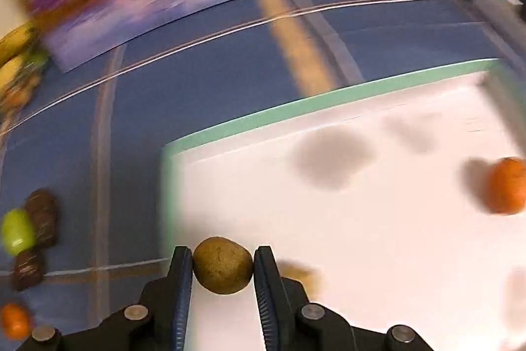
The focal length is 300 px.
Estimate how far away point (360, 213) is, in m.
0.183
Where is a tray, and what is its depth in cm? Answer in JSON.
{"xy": [359, 184], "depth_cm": 19.2}
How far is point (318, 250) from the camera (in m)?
0.183
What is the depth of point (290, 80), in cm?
24.3
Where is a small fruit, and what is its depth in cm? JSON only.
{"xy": [222, 262], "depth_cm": 12.0}
